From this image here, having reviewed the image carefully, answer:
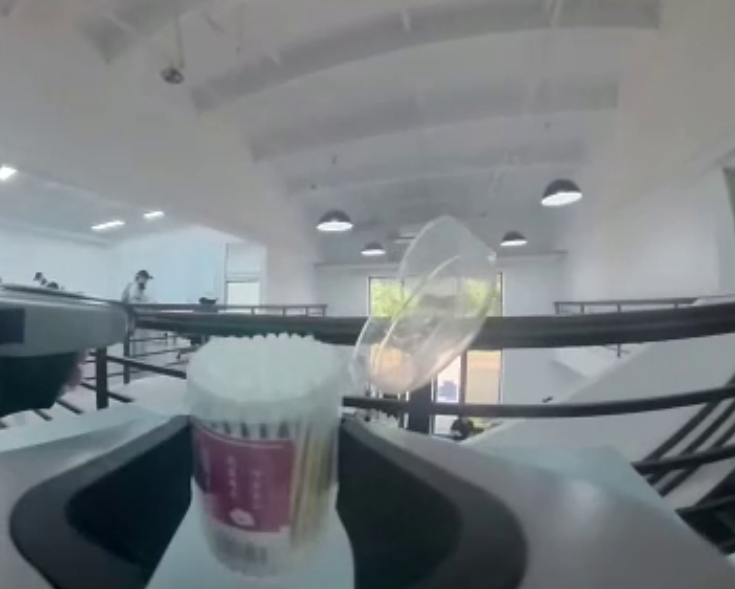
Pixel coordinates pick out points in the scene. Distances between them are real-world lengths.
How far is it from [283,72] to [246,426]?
4.148m

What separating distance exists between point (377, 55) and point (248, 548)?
4009mm

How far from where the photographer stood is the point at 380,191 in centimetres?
585.1

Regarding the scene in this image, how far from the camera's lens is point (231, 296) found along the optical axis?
18.150 feet

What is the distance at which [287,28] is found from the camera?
2.565 metres

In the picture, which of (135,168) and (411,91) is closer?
(135,168)

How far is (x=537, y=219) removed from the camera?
20.743ft

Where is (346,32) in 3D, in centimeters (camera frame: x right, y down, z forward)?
(-5.2, -276.8, 277.7)

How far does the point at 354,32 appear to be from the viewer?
2.791m

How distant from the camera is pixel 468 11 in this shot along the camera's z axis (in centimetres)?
259.7

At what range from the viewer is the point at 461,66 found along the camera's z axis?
11.022 ft

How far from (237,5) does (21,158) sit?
2.650 m

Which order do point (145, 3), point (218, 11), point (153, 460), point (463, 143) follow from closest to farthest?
point (153, 460), point (145, 3), point (218, 11), point (463, 143)

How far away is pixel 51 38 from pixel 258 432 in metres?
3.960

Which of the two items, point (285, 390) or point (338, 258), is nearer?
point (285, 390)

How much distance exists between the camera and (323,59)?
9.997ft

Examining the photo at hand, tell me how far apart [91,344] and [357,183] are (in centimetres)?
562.6

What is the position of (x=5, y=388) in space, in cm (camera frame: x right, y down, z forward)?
(-18.2, 5.8, 9.3)

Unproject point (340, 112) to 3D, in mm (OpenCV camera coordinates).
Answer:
(-274, -2567, 4086)

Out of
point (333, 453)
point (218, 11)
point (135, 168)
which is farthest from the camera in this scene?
point (135, 168)

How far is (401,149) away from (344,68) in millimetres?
1784

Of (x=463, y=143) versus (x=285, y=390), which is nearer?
(x=285, y=390)

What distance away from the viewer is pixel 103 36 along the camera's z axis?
1.803m
